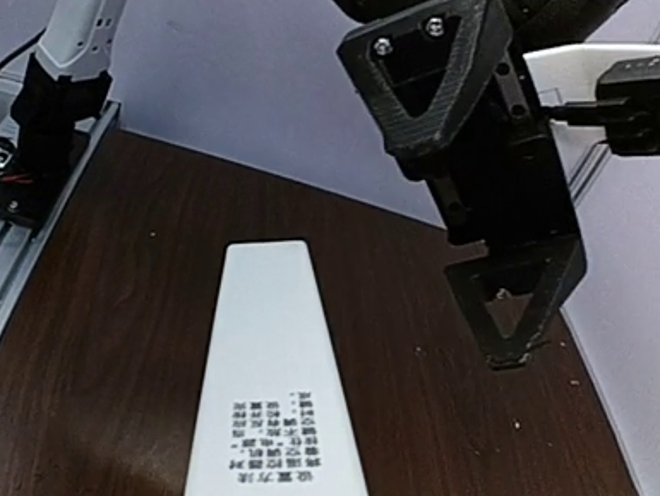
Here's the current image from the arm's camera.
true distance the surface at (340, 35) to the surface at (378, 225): 0.266 m
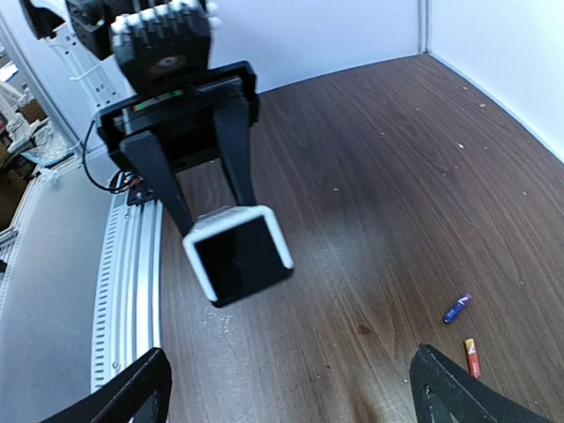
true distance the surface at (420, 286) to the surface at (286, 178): 0.263 m
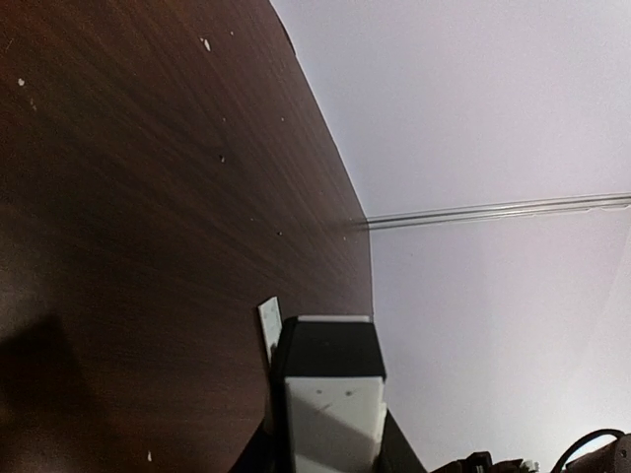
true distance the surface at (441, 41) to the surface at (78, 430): 0.530 m
